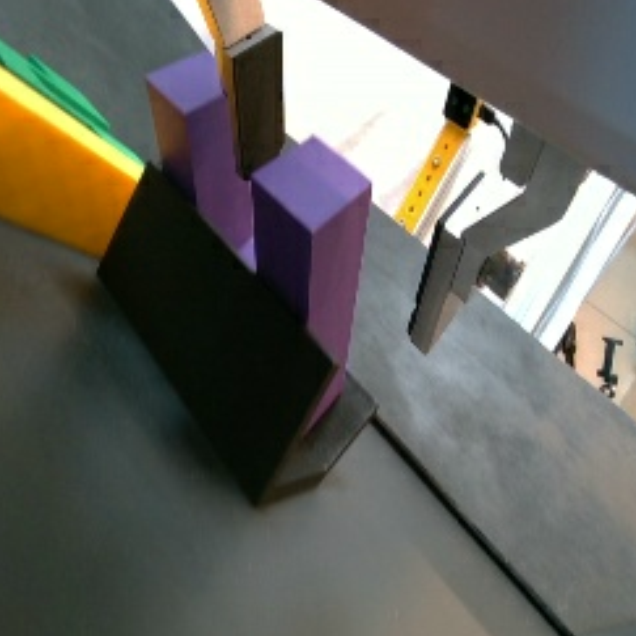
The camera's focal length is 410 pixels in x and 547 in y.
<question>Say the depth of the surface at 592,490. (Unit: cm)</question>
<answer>35.5</answer>
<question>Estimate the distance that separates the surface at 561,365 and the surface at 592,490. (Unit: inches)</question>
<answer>4.1</answer>
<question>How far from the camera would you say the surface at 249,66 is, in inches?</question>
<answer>5.4</answer>
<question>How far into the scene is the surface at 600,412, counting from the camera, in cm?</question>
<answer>40.1</answer>
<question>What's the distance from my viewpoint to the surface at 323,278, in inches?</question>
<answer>5.7</answer>
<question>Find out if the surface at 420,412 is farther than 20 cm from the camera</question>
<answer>Yes</answer>
